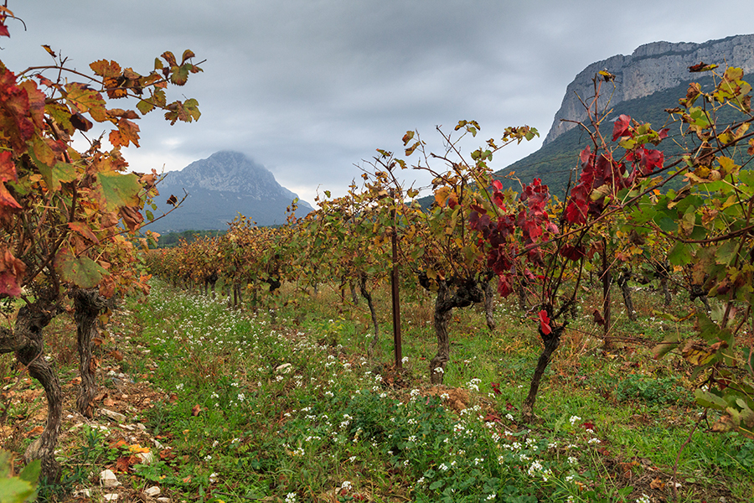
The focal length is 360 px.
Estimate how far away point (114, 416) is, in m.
4.21
